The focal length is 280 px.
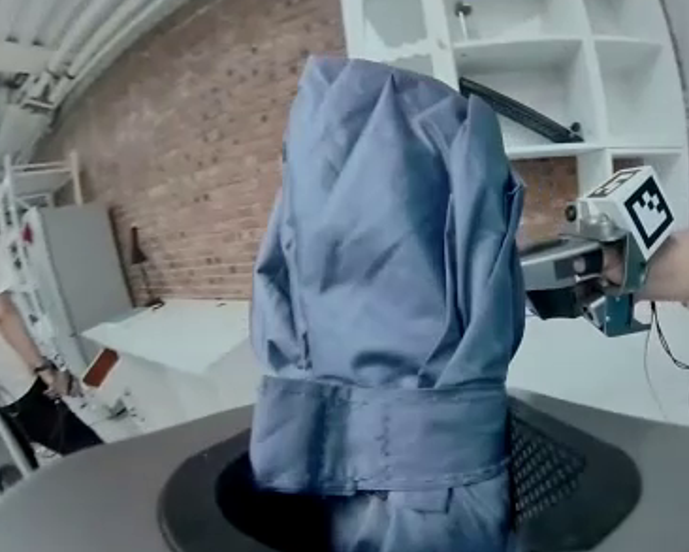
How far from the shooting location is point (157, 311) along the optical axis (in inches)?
65.11

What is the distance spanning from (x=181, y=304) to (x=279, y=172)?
1056 mm

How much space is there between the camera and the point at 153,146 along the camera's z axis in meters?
1.59

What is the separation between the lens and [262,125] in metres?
1.26

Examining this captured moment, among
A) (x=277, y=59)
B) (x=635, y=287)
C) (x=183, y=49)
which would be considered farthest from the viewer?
(x=183, y=49)

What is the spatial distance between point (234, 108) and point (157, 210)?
881 mm

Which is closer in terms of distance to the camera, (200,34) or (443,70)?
(443,70)

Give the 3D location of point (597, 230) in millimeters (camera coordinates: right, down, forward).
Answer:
(225, -40, 192)

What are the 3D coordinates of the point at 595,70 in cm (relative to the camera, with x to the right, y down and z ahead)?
(66.8, -57.7, 48.2)

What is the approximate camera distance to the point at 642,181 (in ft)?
0.51

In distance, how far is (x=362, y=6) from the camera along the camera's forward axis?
0.67 metres

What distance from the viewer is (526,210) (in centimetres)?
93.2

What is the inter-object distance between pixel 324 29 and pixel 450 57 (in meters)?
0.73

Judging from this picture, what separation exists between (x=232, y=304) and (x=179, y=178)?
0.80 metres

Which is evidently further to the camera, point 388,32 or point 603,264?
point 388,32

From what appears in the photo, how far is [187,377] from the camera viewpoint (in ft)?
3.81

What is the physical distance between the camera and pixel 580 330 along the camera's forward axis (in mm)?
651

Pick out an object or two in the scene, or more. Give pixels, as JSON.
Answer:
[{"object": "umbrella", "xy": [392, 251]}]
